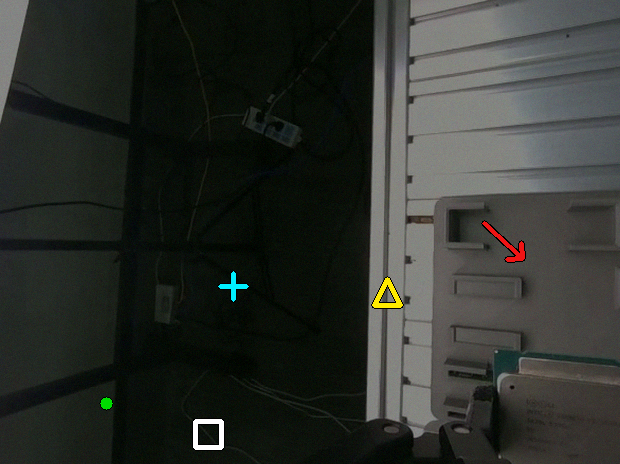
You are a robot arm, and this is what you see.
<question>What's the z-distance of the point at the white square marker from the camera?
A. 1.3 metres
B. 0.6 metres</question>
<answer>A. 1.3 metres</answer>
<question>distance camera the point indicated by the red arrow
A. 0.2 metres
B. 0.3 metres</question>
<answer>B. 0.3 metres</answer>
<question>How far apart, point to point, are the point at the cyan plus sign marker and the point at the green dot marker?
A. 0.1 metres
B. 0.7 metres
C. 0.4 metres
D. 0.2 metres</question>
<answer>B. 0.7 metres</answer>
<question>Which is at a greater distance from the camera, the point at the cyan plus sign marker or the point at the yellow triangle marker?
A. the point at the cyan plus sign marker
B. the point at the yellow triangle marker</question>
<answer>A. the point at the cyan plus sign marker</answer>
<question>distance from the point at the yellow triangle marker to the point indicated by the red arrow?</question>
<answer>0.1 metres.</answer>
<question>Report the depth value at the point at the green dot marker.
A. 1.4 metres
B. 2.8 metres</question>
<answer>A. 1.4 metres</answer>
